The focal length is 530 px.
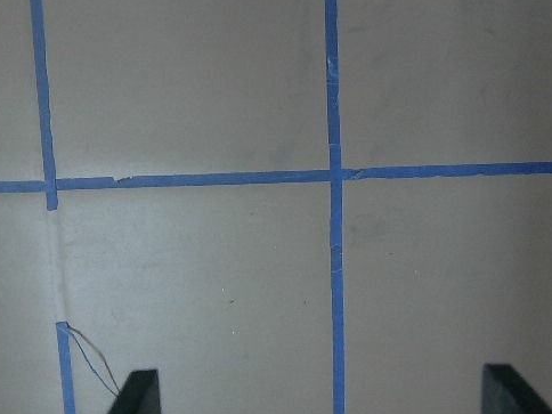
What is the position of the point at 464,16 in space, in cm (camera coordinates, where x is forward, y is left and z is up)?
(42.5, -15.3, 15.5)

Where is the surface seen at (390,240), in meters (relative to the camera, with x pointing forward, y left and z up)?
(0.460, -0.099, -0.029)

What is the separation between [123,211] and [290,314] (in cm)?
17.1

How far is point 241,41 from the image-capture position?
43.2 cm

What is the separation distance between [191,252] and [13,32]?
9.28 inches

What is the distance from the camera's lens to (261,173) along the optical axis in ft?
1.482

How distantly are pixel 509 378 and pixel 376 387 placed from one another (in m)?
0.371

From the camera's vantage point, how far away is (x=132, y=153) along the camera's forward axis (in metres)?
0.450

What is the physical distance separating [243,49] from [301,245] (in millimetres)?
173

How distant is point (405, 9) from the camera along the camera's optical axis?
42.5 centimetres

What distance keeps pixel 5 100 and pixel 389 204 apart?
338mm

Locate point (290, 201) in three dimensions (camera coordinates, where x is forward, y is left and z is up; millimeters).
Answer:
(455, -12, 5)

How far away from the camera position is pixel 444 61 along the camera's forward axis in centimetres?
43.2

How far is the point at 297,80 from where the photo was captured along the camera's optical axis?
43.7cm

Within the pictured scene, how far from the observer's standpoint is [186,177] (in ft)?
1.487

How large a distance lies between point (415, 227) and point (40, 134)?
1.085 feet

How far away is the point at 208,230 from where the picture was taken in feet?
1.514

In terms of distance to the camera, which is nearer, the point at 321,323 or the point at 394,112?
the point at 394,112

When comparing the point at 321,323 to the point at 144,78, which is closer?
the point at 144,78

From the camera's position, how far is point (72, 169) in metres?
0.454
